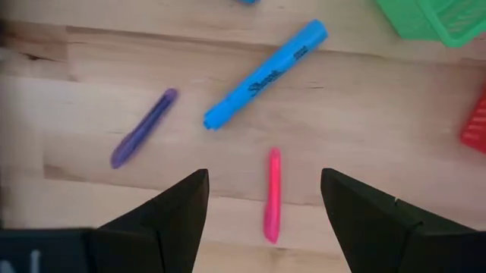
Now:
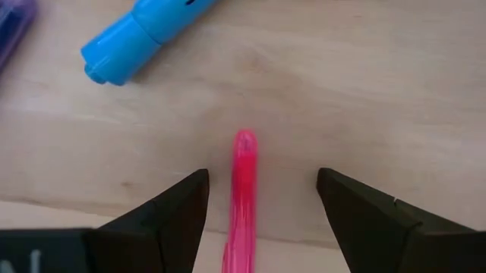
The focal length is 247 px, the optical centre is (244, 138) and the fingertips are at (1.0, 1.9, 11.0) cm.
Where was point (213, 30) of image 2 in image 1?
[259, 103]
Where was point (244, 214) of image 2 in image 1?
[275, 192]
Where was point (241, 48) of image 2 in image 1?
[272, 110]
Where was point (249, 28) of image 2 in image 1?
[276, 102]
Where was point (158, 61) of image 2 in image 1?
[233, 117]
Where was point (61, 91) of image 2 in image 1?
[184, 132]
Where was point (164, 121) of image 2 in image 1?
[236, 145]
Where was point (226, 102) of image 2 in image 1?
[265, 135]
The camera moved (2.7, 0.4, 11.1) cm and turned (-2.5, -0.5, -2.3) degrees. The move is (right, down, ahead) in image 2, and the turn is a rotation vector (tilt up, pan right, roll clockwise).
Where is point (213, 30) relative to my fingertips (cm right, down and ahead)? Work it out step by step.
Match in image 1: (259, 103)
Lens distortion: small
With the camera's turn undone = (259, 103) rotated by (2.5, 0.5, 2.3) degrees = (263, 93)
Parallax in y = 93 - 30 = 63 px
Pixels from centre = 93 - 138 = -45 px
Depth = (focal length × move down - pixels from centre × move ahead) / parallax = (247 × 0.4 - (-45) × 11.1) / 63 = (98.8 - (-499.5)) / 63 = 598.3 / 63 = 9.5 cm
Right of the camera = (x - centre x) × depth / focal length = (213 - 244) × 9.5 / 247 = -1.2 cm
Down from the camera = (y - centre y) × depth / focal length = (30 - 138) × 9.5 / 247 = -4.2 cm
Offset = (right, down, depth) - fingertips = (-1.2, -4.2, 9.5) - (1.0, 1.9, 11.0) = (-2.2, -6.1, -1.5) cm
Between the fingers? no
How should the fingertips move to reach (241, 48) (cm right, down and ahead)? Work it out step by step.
Match in image 1: (272, 110)
Lens distortion: small
With the camera's turn undone = (272, 110) rotated by (2.5, 0.5, 2.3) degrees = (276, 100)
Parallax in y = 100 - 48 = 52 px
Pixels from centre = 100 - 138 = -38 px
Depth = (focal length × move down - pixels from centre × move ahead) / parallax = (247 × 0.4 - (-38) × 11.1) / 52 = (98.8 - (-421.8)) / 52 = 520.6 / 52 = 10.0 cm
Right of the camera = (x - centre x) × depth / focal length = (241 - 244) × 10.0 / 247 = -0.1 cm
Down from the camera = (y - centre y) × depth / focal length = (48 - 138) × 10.0 / 247 = -3.6 cm
Offset = (right, down, depth) - fingertips = (-0.1, -3.6, 10.0) - (1.0, 1.9, 11.0) = (-1.1, -5.5, -1.0) cm
Between the fingers? no
